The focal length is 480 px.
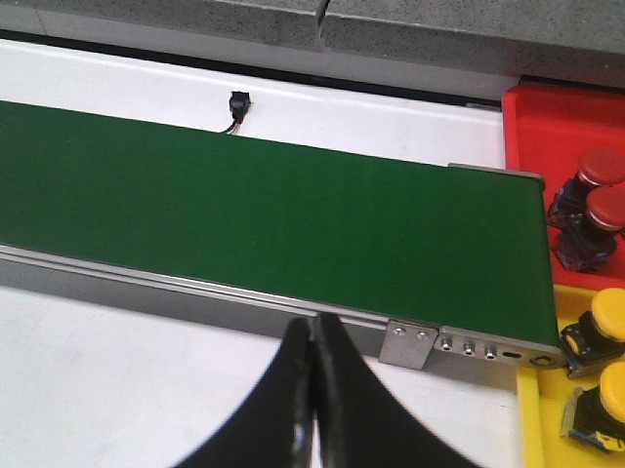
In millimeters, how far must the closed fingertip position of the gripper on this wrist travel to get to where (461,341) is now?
223

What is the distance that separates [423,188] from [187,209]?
0.188m

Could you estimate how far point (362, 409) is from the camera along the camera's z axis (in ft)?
0.244

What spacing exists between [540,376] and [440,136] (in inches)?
10.54

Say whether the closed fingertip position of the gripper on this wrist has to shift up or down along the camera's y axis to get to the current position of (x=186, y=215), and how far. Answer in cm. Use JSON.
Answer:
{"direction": "up", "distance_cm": 3.8}

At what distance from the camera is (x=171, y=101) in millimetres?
555

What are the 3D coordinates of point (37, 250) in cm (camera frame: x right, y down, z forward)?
(-20.1, 1.9, 34.9)

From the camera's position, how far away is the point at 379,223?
364 mm

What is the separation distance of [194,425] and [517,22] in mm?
473

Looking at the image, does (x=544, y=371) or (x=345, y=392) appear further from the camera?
(x=544, y=371)

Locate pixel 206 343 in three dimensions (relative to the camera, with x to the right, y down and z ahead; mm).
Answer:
(-87, 95, 381)

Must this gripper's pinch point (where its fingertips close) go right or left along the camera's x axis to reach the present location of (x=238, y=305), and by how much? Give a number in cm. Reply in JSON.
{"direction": "left", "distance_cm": 5.7}

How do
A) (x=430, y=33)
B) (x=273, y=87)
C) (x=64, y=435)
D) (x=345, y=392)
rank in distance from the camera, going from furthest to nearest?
(x=273, y=87)
(x=430, y=33)
(x=64, y=435)
(x=345, y=392)

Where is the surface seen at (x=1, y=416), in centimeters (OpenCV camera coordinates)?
(-22.7, 14.0, 34.8)

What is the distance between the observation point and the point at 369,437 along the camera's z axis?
6.7 centimetres

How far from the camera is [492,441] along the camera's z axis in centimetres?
33.8

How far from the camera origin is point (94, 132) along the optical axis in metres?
0.422

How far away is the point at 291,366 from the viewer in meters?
0.088

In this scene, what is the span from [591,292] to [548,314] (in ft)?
0.257

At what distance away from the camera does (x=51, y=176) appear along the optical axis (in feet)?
1.281

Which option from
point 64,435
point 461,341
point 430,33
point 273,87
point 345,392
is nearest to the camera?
point 345,392

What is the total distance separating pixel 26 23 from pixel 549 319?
67.9 cm

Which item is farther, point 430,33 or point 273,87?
point 273,87

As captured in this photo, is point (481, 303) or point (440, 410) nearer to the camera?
point (481, 303)

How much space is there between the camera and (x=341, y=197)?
0.379 metres

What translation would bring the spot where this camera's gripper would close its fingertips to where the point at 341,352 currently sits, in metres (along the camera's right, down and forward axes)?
(0.004, -0.007, -0.024)

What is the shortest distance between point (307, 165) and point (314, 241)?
3.03 inches
